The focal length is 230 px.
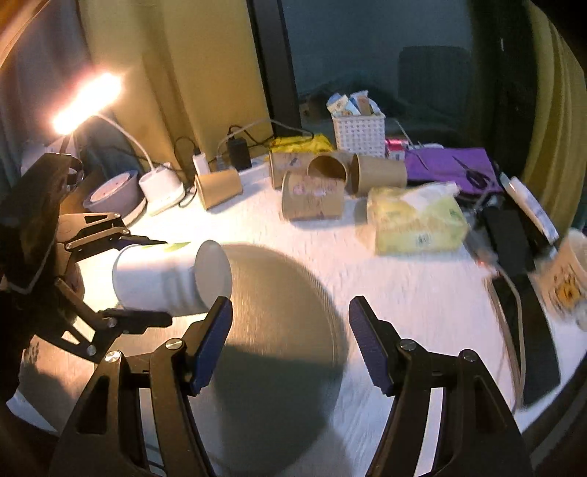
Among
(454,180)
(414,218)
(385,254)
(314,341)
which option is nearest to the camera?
(314,341)

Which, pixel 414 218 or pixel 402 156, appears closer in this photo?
pixel 414 218

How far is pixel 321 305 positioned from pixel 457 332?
0.147 m

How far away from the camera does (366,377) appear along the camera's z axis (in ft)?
0.528

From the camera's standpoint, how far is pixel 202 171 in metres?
0.431

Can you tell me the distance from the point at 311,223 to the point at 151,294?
9.62 inches

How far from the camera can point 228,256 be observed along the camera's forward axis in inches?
11.86

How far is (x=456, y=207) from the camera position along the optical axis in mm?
217

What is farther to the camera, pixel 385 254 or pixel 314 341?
pixel 385 254

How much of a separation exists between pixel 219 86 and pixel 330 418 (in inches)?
21.14

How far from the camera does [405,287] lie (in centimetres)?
22.0

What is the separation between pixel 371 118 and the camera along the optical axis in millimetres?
349

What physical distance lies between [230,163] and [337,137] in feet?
0.774

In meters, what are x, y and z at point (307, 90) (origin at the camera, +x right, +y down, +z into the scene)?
(0.041, -0.369, 0.464)

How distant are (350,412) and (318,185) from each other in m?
0.266

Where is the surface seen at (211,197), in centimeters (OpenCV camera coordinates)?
(-14.4, -7.8, 38.6)

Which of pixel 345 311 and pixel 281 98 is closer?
pixel 345 311

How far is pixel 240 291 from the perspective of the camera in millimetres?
252

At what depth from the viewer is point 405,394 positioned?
0.161ft

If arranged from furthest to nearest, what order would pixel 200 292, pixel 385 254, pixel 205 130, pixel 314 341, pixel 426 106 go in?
1. pixel 426 106
2. pixel 205 130
3. pixel 385 254
4. pixel 314 341
5. pixel 200 292

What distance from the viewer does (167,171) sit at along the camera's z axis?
44.8 cm

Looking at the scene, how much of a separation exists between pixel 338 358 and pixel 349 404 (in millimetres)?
45

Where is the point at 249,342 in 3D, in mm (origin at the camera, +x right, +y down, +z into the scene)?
(-41, 99, 202)
